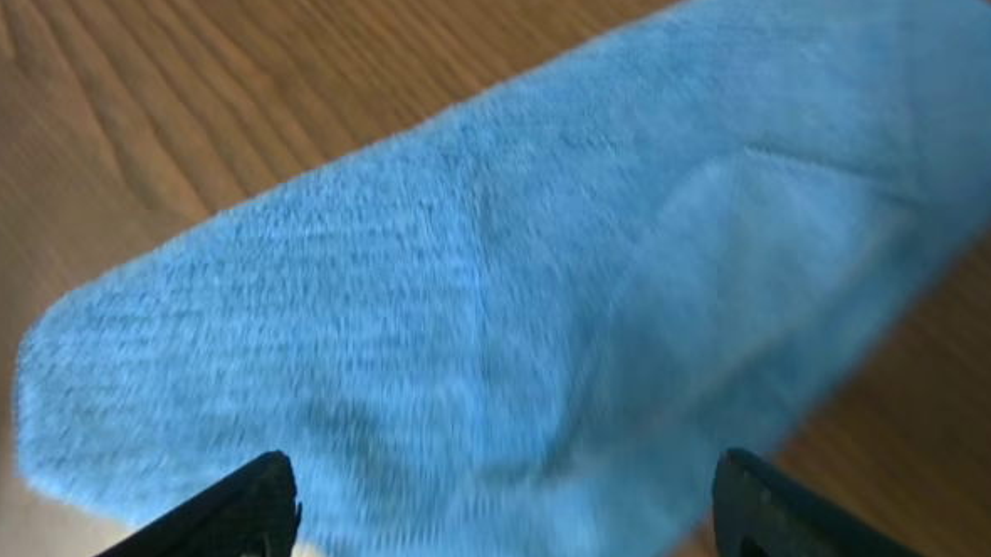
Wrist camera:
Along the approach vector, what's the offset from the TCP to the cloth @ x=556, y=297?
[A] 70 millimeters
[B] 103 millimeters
[B] 103 millimeters
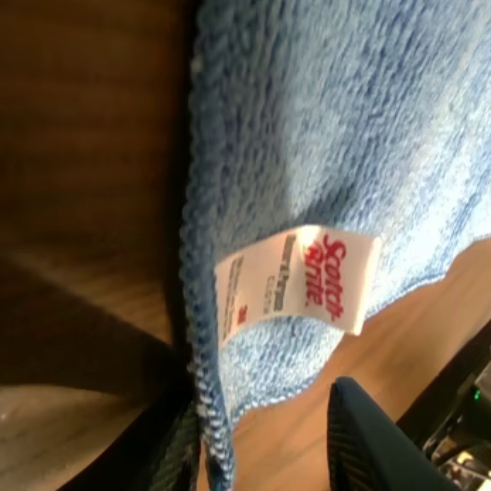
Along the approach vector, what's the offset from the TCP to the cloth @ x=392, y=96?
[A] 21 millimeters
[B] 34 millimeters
[A] 21 millimeters
